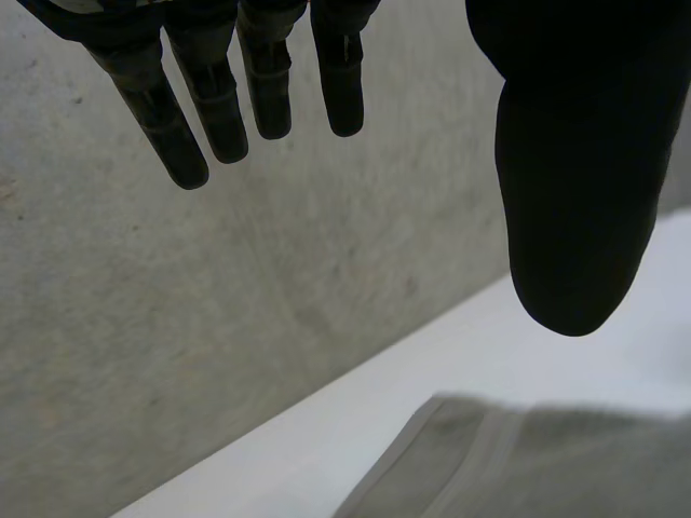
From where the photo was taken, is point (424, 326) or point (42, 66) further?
point (424, 326)

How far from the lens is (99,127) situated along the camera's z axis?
0.535 meters

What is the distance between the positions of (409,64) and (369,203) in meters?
0.264

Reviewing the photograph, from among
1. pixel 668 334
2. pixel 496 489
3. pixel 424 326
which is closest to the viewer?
pixel 496 489

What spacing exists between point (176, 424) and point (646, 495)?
51.1 centimetres

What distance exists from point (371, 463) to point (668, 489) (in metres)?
0.229

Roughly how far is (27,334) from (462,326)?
56.9 centimetres

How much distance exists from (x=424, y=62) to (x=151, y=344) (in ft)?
2.100

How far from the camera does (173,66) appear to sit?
1.882ft

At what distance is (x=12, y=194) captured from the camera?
494mm

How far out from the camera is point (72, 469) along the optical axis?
1.663 feet

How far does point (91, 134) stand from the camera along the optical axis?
53.1 cm

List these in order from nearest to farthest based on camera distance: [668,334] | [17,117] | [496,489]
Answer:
[496,489] → [668,334] → [17,117]

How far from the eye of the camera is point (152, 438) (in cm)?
54.4

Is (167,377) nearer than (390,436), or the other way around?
(390,436)

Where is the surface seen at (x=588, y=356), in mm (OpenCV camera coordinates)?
(240, 93, 417)

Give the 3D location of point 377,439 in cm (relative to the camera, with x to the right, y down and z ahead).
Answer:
(3.2, 18.2, 43.3)

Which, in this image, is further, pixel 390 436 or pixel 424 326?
pixel 424 326

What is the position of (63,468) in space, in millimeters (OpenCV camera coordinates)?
(-339, 247, 503)

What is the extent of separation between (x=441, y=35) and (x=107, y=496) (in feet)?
2.895

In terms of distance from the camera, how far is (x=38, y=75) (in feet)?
1.674

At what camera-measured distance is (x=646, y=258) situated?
0.595 metres

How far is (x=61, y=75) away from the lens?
1.706 ft
